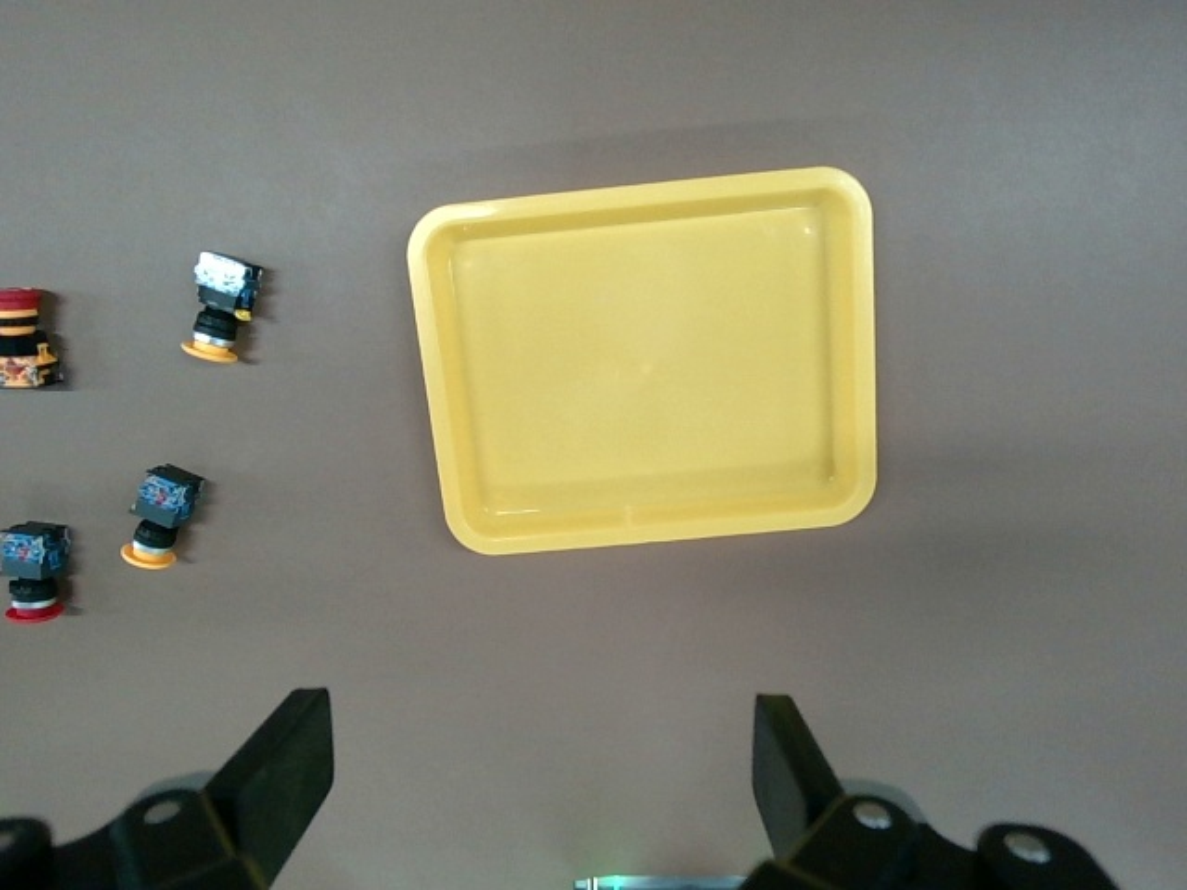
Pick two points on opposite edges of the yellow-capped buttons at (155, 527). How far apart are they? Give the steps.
Real span ≈ 8.6 cm
Edges: (140, 568), (178, 468)
Span in the image = √((178 - 140)² + (568 - 468)²) = 107 px
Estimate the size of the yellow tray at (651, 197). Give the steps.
Real span ≈ 33.6 cm
Edges: (426, 384), (876, 342)
Span in the image = √((876 - 426)² + (384 - 342)²) = 452 px
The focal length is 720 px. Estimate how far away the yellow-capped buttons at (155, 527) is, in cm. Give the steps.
Depth = focal length × real span / span in the image = 720 × 8.6 / 107 = 57.9 cm
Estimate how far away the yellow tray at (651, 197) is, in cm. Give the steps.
Depth = focal length × real span / span in the image = 720 × 33.6 / 452 = 53.5 cm
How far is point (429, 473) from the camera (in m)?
0.580
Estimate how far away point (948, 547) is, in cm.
58.2
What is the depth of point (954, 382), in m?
0.554
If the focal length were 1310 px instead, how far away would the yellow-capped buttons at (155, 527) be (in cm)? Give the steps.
Depth = focal length × real span / span in the image = 1310 × 8.6 / 107 = 105.3 cm
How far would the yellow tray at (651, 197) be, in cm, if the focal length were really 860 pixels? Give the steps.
Depth = focal length × real span / span in the image = 860 × 33.6 / 452 = 63.9 cm
